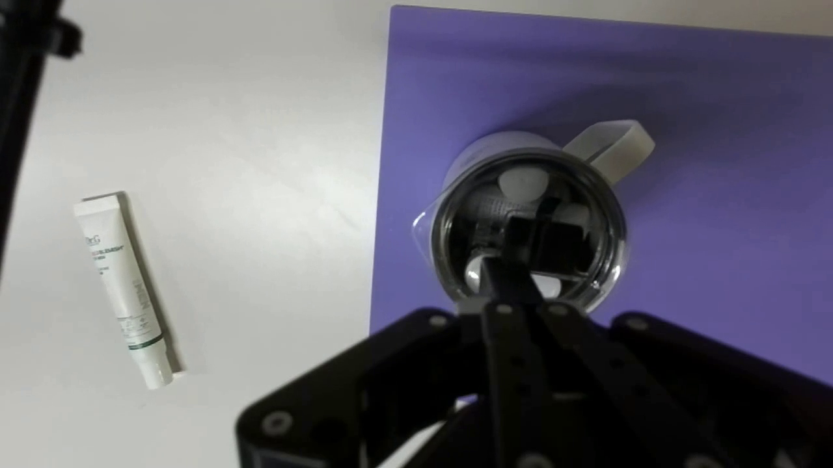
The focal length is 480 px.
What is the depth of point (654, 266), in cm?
30.7
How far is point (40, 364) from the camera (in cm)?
38.1
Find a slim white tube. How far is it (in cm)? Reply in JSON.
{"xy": [96, 212], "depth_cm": 32.7}
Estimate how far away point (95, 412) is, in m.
0.390
